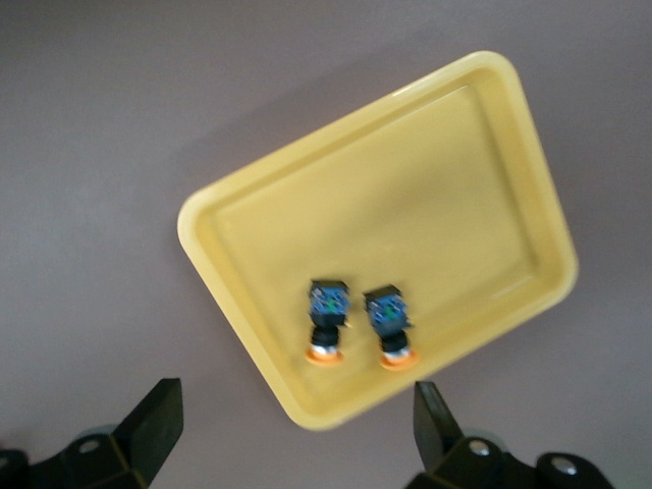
From the lens, the spot at (319, 144) is about 0.346 m away.
Of the spot at (511, 447) and the spot at (64, 255), the more distant from the viewpoint is the spot at (511, 447).
A straight line from the spot at (319, 144) to the spot at (319, 454) would be 0.337 m long.
From the lens, the spot at (184, 465) is about 0.417 m away.
The spot at (319, 454) has a depth from the camera of 0.440 m.
The spot at (61, 398) lies at roughly 0.382 m from the camera.
The camera sees the spot at (607, 26) at a depth of 0.386 m.
